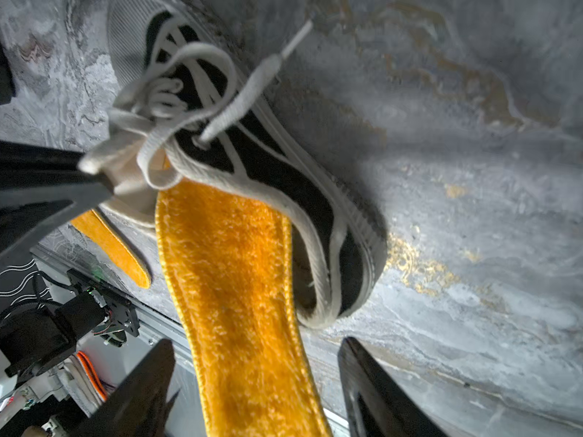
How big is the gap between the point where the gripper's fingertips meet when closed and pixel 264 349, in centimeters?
2.8

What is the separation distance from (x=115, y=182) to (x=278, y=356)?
10.7 centimetres

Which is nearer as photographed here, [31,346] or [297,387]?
[297,387]

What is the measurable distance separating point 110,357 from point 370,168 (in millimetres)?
657

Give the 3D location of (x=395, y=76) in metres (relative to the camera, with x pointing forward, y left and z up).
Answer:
(0.139, -0.054, 0.071)

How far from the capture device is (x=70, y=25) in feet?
0.66

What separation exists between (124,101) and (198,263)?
3.19 inches

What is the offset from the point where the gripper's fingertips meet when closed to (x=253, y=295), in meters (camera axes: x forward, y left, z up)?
(0.032, 0.008, 0.011)

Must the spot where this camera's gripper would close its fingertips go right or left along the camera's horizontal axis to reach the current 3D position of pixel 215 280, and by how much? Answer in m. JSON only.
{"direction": "left", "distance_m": 0.029}

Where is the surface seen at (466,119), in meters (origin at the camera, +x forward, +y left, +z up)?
(0.136, -0.087, 0.047)

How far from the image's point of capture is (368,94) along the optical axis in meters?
0.15

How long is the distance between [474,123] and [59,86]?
1.234 feet

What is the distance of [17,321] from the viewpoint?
1.026 ft

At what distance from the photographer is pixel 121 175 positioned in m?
0.10

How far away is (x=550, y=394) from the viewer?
0.17 meters

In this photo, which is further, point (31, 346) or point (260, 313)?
point (31, 346)

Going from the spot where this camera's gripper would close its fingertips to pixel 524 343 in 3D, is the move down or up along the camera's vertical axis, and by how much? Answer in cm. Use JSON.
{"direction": "down", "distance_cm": 2.1}

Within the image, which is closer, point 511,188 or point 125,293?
point 511,188

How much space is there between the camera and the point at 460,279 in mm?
167

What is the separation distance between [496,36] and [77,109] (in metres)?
0.35

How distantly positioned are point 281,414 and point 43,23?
1.238 ft

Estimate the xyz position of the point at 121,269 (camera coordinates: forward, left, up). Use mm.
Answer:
(330, 251, -70)

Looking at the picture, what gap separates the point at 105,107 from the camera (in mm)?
222

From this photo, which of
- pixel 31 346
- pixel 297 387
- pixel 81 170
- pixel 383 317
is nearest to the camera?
pixel 81 170

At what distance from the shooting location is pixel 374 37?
5.33 inches

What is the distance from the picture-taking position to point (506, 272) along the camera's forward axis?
15.7 centimetres

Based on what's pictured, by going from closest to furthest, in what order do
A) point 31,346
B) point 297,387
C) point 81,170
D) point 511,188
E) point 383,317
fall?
point 81,170 < point 297,387 < point 511,188 < point 383,317 < point 31,346
